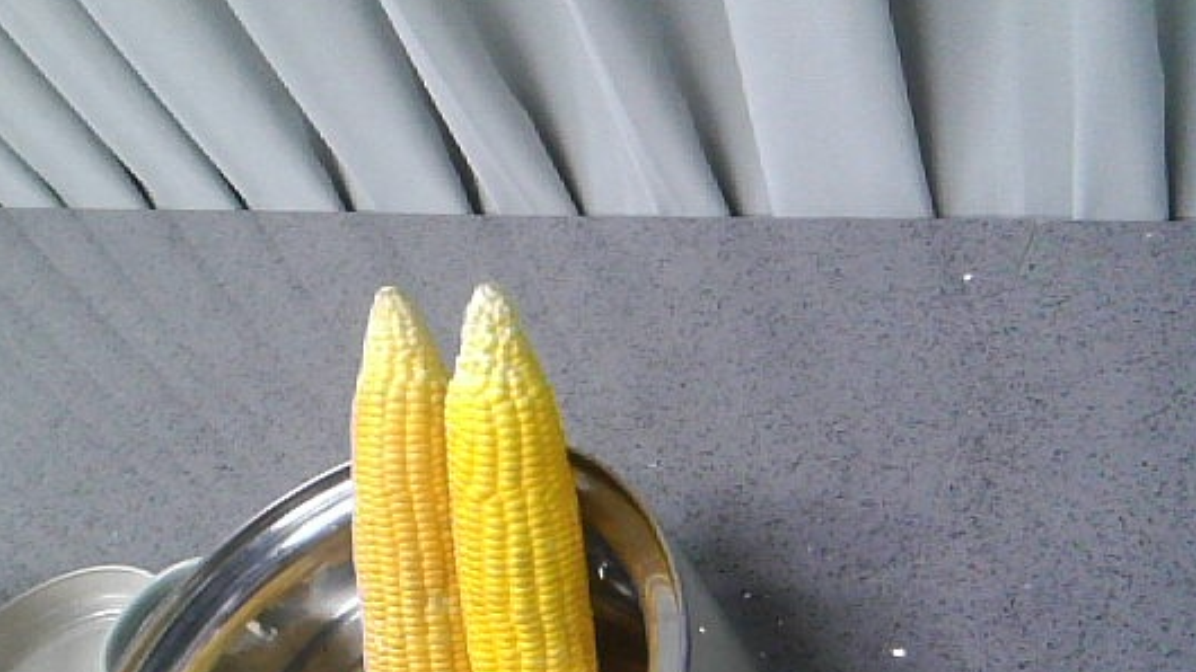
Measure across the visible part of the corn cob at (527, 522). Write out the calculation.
Real span ~ 4.4 cm
Edge pixels: (453, 532), (579, 516)
Span in pixels = sqrt((579 - 453)**2 + (532 - 516)**2) = 127 px
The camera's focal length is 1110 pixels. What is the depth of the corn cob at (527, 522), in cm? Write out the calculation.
Depth = focal length * real span / span in pixels = 1110 * 4.4 / 127 = 38.5 cm
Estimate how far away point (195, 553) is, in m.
0.675
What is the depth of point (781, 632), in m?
0.502
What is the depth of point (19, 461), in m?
0.807
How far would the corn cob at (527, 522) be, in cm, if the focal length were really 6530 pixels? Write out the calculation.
Depth = focal length * real span / span in pixels = 6530 * 4.4 / 127 = 226.2 cm
